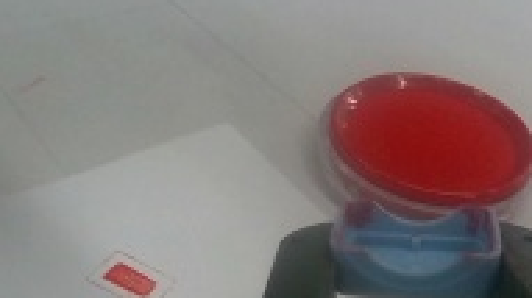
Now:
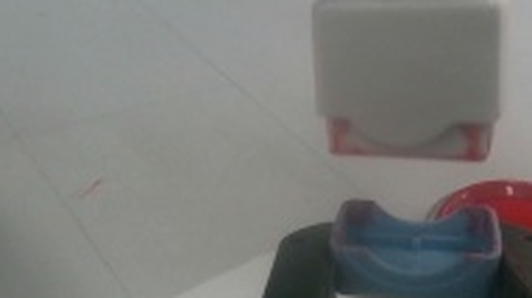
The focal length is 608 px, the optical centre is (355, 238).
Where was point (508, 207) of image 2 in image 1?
[410, 96]
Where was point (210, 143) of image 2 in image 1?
[145, 50]
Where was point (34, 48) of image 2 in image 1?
out of view
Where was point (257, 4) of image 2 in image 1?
out of view
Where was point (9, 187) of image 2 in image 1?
out of view
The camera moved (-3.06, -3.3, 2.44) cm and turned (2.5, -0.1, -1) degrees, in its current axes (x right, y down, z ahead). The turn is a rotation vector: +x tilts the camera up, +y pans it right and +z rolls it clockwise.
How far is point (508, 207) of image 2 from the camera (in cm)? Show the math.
Match in image 1: (410, 96)
Lens distortion: small
Without the rotation = (410, 96) rotated by (-2.5, 0.1, 1) degrees = (413, 125)
Shift in x = 413 - 508 = -95 px
Pixels from centre = 413 - 355 = 58 px
Depth = (focal length · move right - pixels from centre · move ahead) / shift = (608 · (-3.06) - 58 · 2.44) / (-95) = (-1860.48 - 141.52) / (-95) = -2002 / (-95) = 21.1 cm
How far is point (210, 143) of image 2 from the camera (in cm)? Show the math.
Match in image 1: (145, 50)
Lens distortion: small
Without the rotation = (145, 50) rotated by (-2.5, 0.1, 1) degrees = (152, 75)
Shift in y = 75 - 143 = -68 px
Pixels from centre = 75 - 238 = -163 px
Depth = (focal length · move down - pixels from centre · move ahead) / shift = (608 · (-3.3) - (-163) · 2.44) / (-68) = (-2006.4 - (-397.72)) / (-68) = -1608.68 / (-68) = 23.7 cm
